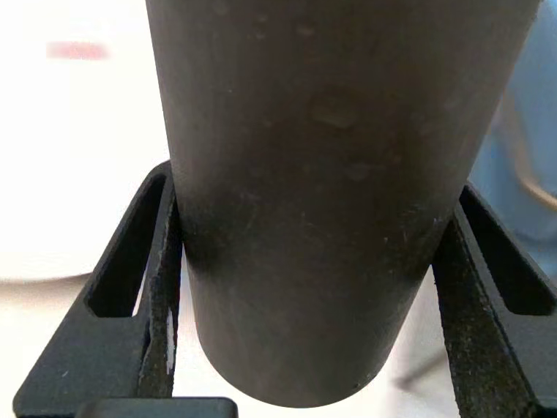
As far as I can tell, the cup at (330, 143) is 79 mm from the camera.
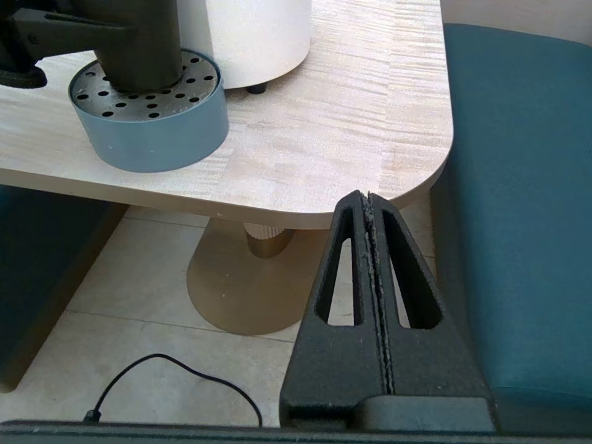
As far as I can tell, the spot at pixel (459, 225) is 750 mm from the camera.
